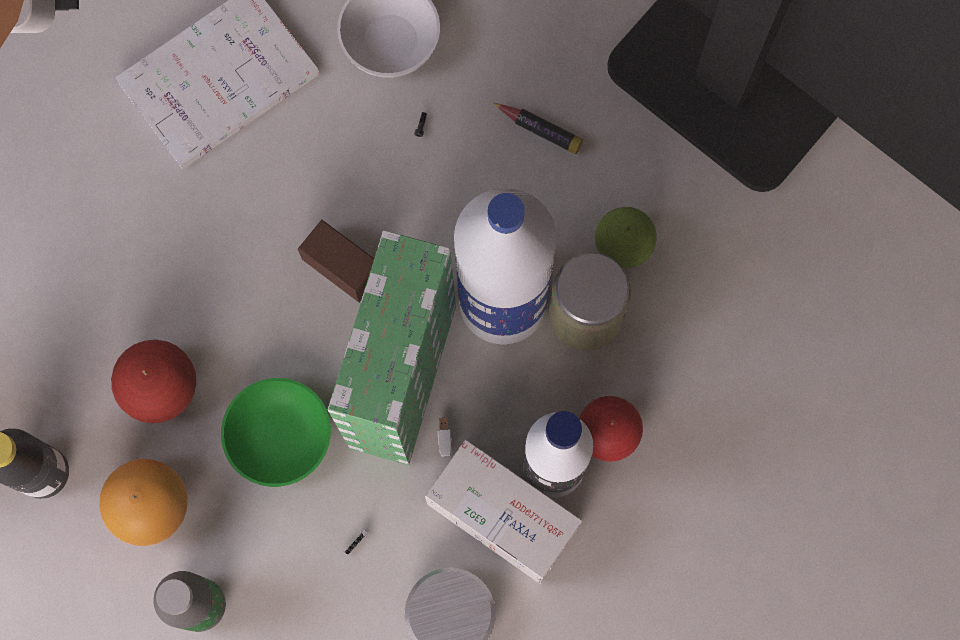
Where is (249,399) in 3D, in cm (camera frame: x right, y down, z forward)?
(-22.4, 7.7, 158.9)

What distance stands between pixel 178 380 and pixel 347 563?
23.8 cm

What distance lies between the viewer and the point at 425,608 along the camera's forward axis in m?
1.523

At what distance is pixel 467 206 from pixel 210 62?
412 millimetres

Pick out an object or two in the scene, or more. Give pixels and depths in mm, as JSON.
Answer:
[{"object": "bowl", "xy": [275, 432], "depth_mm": 1593}, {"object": "plug", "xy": [444, 438], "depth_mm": 1581}]

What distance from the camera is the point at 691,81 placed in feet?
5.463

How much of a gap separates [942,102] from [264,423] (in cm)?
69.9

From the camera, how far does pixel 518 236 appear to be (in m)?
1.346

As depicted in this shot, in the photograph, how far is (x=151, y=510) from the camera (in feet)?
4.947

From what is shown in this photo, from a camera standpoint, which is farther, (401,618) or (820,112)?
(820,112)

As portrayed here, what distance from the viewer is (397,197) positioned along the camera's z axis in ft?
5.413

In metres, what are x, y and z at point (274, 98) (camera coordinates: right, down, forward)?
(-0.209, -0.225, 1.660)

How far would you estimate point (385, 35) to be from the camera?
1685 millimetres

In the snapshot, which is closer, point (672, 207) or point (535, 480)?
point (535, 480)

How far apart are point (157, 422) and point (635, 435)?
0.457m

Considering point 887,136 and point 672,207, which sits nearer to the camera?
point 887,136

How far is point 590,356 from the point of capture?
1.612 m

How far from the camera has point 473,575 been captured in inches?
60.33
